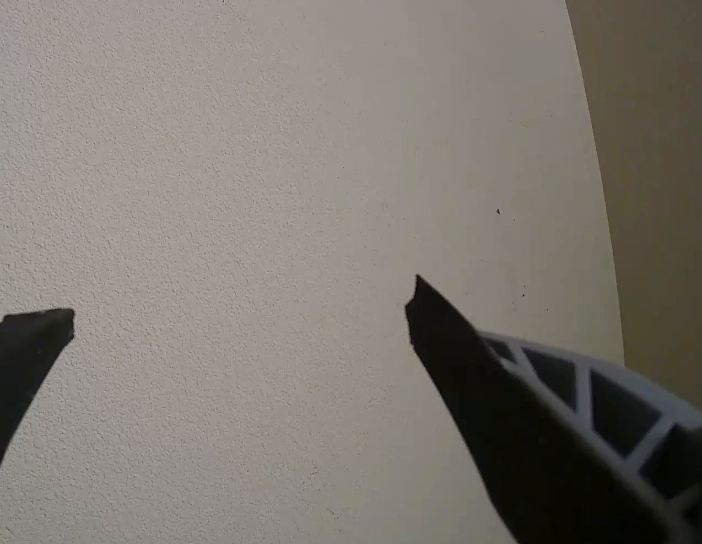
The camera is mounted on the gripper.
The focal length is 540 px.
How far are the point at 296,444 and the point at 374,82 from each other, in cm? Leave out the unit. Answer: 50.0
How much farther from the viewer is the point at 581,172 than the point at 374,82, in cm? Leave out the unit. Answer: 83.5
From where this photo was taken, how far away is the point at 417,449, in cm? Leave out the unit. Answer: 90.9
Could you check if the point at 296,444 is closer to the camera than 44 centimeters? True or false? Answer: False
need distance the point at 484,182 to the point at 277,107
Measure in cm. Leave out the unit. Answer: 56.8
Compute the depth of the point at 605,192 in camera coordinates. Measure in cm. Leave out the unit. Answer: 174.8
